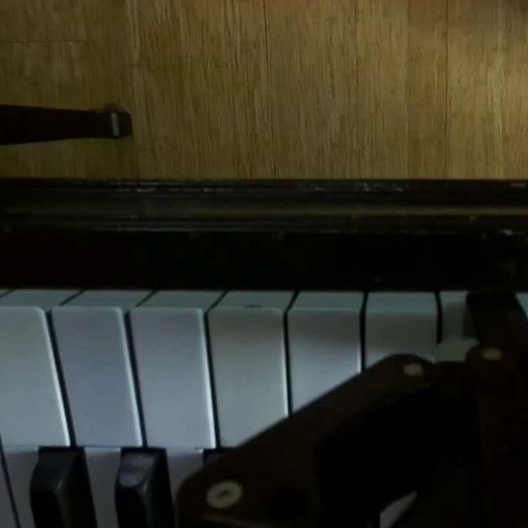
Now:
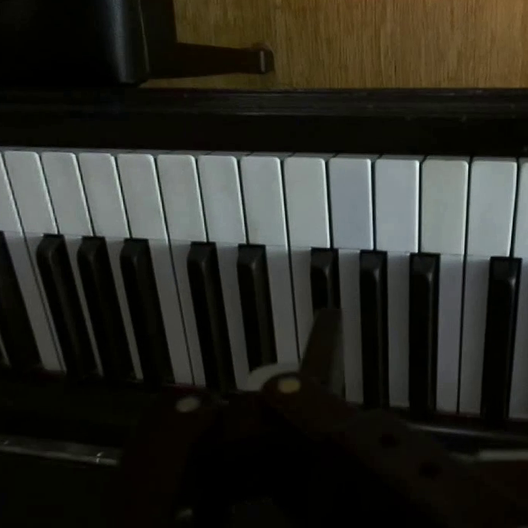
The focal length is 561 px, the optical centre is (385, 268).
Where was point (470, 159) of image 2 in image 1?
[293, 297]
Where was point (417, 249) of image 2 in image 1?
[214, 443]
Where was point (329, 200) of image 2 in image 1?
[60, 371]
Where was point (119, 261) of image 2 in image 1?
out of view
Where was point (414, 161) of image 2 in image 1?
[195, 307]
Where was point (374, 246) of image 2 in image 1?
[144, 441]
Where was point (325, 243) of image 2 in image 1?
[62, 439]
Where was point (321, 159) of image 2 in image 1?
[38, 307]
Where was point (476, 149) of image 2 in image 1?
[304, 280]
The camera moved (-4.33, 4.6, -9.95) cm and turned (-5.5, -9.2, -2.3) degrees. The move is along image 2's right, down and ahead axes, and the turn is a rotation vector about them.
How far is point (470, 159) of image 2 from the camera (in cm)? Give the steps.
In image 1: (293, 297)
Lens distortion: small
With the camera's turn undone = (293, 297) rotated by (5.5, 9.2, 2.3) degrees = (384, 241)
Parallax in x = 384 - 470 = -86 px
Pixels from centre = 384 - 385 = -1 px
Depth = (focal length · move right - pixels from centre · move ahead) / parallax = (561 · (-4.33) - (-1) · (-9.95)) / (-86) = (-2429.13 - 9.95) / (-86) = -2439.08 / (-86) = 28.4 cm
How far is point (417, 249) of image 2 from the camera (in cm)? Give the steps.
In image 1: (214, 443)
Lens distortion: small
With the camera's turn undone = (214, 443) rotated by (5.5, 9.2, 2.3) degrees = (306, 376)
Parallax in y = 376 - 249 = 127 px
Pixels from centre = 376 - 268 = 108 px
Depth = (focal length · move down - pixels from centre · move ahead) / parallax = (561 · 4.6 - 108 · (-9.95)) / 127 = (2580.6 - (-1074.6)) / 127 = 3655.2 / 127 = 28.8 cm
